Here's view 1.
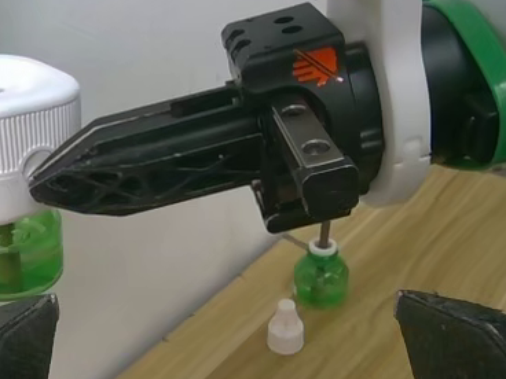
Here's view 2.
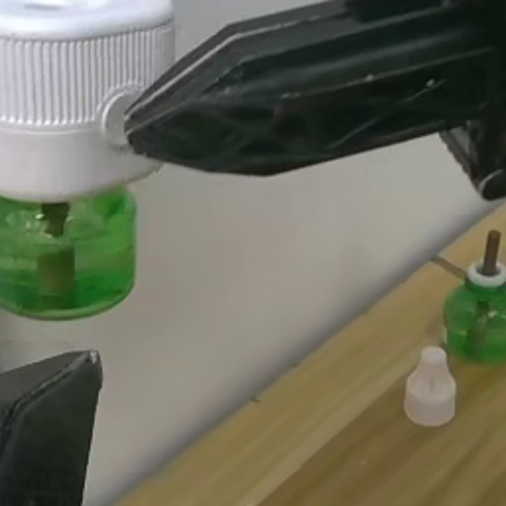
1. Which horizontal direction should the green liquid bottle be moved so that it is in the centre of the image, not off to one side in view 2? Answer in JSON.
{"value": "right"}
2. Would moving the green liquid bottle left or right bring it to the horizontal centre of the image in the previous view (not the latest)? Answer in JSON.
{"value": "right"}
